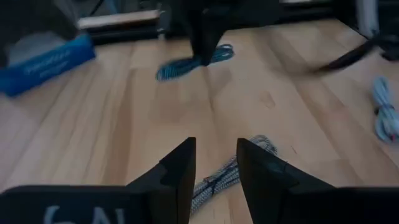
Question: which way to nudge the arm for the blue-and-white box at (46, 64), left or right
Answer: The blue-and-white box at (46, 64)? left.

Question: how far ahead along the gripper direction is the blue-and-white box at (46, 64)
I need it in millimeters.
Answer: Something like 275 mm.

